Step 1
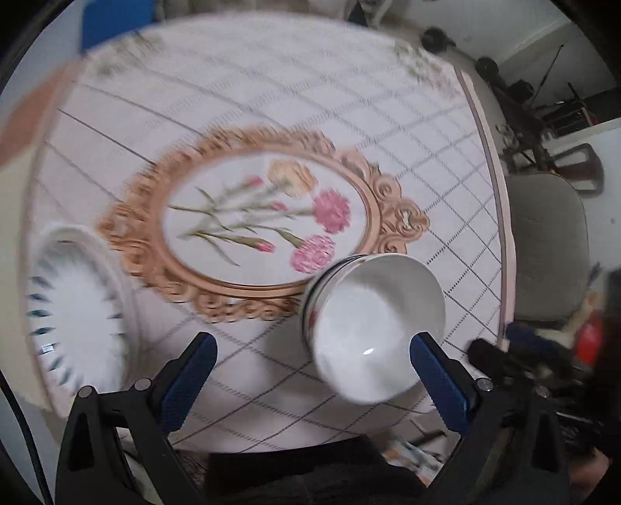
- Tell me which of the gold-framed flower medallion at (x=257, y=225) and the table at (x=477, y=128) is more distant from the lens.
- The table
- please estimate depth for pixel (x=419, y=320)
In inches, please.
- 7.4in
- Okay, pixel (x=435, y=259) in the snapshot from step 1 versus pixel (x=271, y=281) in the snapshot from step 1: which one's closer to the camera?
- Pixel (x=271, y=281) in the snapshot from step 1
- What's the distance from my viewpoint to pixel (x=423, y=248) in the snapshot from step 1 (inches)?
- 10.9in
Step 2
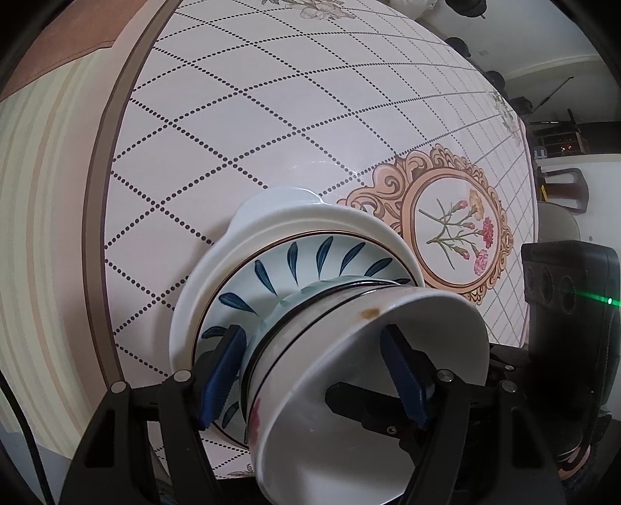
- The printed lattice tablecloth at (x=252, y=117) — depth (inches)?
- 6.3in
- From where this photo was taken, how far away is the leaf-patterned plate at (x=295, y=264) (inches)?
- 5.9in
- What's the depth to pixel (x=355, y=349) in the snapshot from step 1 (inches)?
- 7.8in
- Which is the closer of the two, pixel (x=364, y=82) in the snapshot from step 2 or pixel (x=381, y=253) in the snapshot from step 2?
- Pixel (x=381, y=253) in the snapshot from step 2
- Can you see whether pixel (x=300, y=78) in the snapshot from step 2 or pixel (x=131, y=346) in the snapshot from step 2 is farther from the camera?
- Pixel (x=300, y=78) in the snapshot from step 2
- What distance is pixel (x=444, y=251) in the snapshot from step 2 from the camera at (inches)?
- 9.9in
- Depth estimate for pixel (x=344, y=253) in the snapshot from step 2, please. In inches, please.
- 6.2in
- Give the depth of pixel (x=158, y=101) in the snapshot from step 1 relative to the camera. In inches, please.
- 7.9in
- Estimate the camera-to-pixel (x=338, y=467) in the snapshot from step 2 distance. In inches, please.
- 3.9in
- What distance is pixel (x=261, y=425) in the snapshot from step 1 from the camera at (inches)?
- 9.0in
